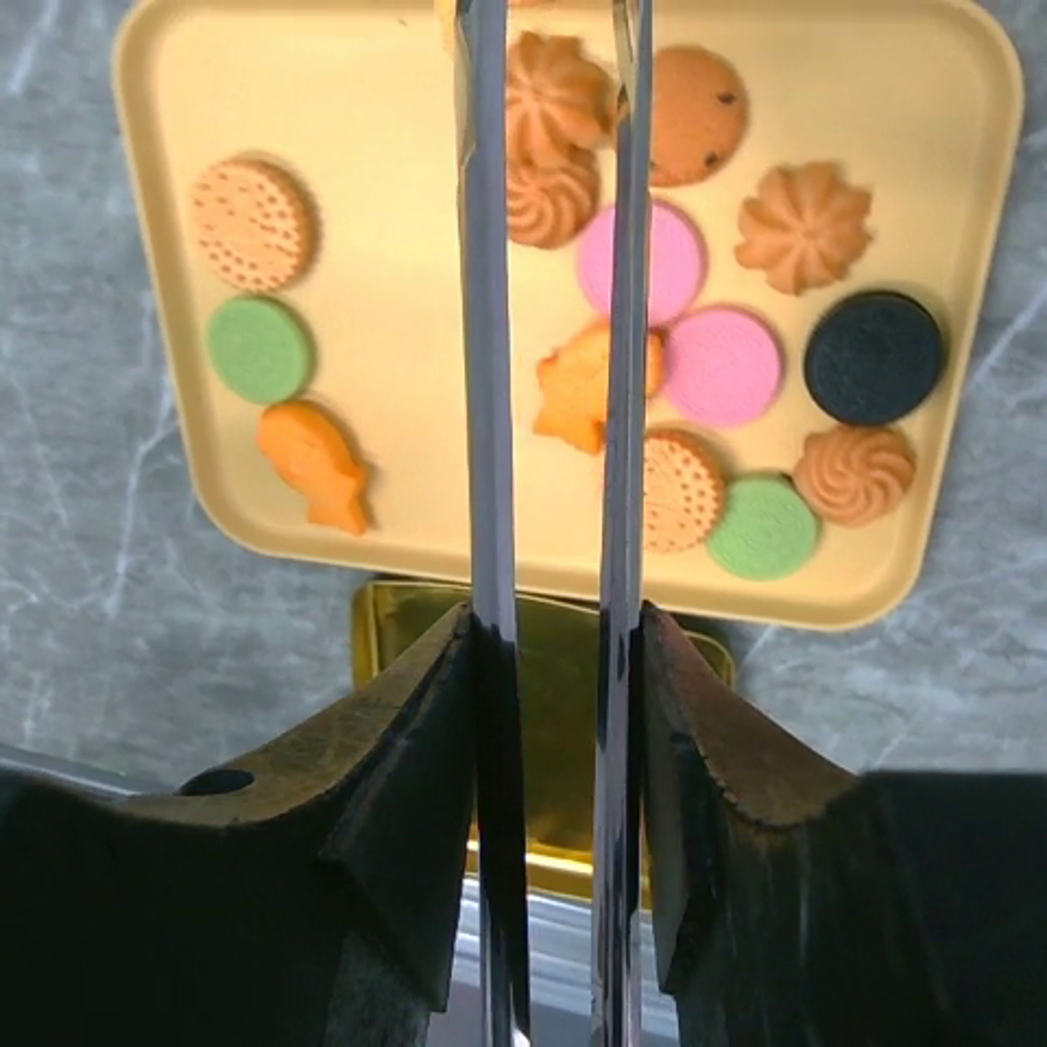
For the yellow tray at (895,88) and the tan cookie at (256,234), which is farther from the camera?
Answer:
The tan cookie sits farther back.
